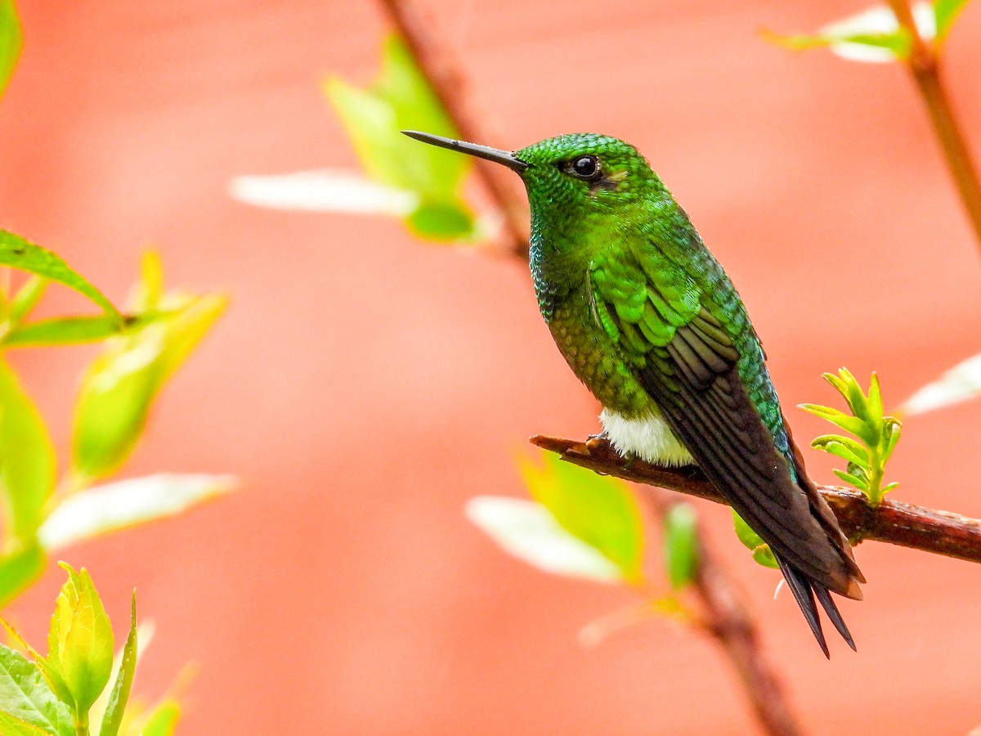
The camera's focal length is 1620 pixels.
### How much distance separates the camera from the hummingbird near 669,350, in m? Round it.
About 0.24m.

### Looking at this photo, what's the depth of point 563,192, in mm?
252mm from the camera.

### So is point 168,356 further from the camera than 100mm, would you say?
Yes

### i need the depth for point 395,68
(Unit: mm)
Maybe 282mm.

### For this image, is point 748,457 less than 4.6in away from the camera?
No

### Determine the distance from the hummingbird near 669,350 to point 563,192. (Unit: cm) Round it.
About 3cm, straight-line.

